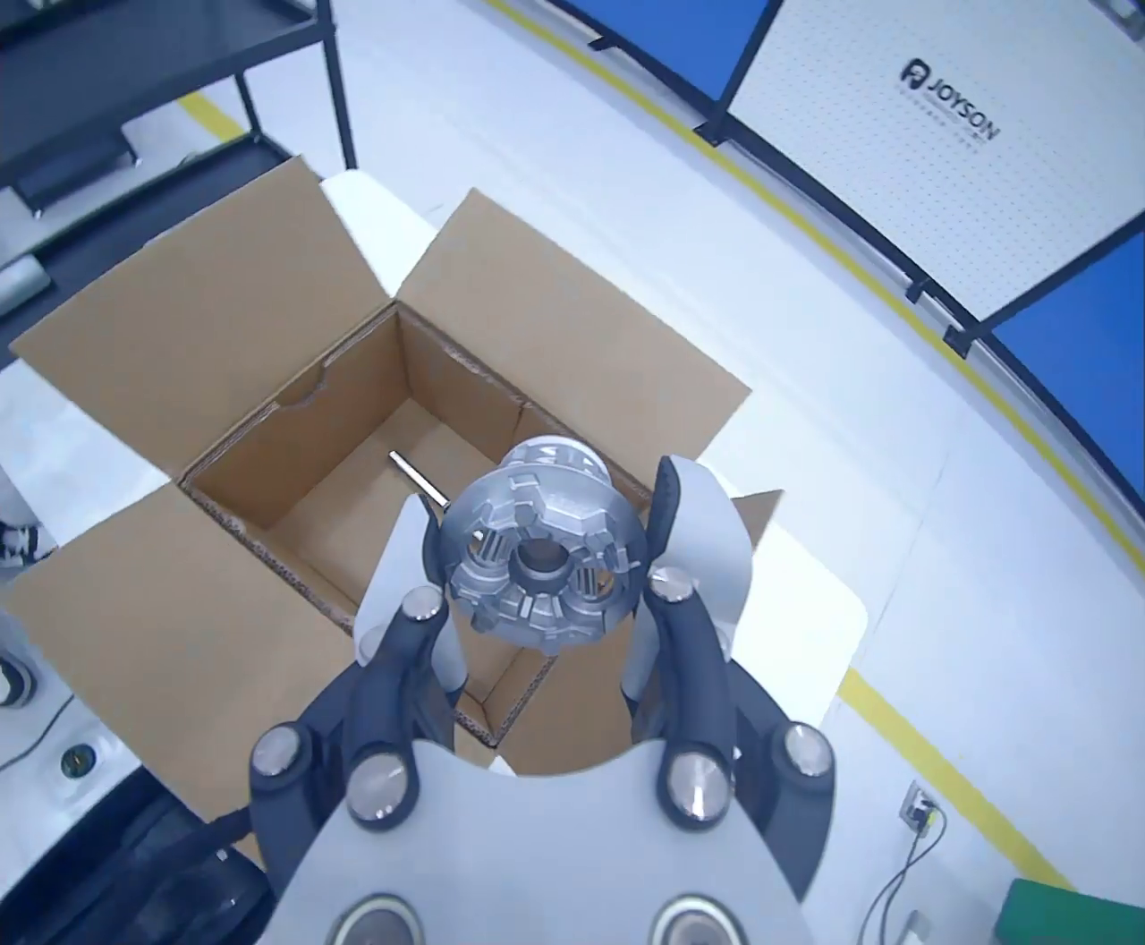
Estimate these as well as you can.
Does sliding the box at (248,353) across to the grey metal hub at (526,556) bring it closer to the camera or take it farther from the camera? closer
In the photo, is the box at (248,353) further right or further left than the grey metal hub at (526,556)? left
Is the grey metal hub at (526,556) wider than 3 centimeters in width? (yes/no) yes
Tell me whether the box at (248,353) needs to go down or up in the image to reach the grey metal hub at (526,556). down
